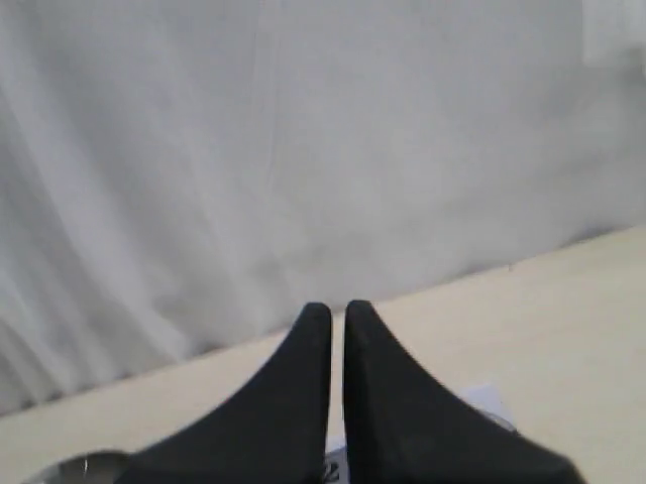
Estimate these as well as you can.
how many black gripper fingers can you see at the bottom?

two

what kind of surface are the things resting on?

a light wooden-looking tabletop

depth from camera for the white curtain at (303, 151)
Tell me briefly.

Around 63.1 centimeters.

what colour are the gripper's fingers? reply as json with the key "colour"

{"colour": "black"}

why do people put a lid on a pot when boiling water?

it traps the heat so the water boils faster.

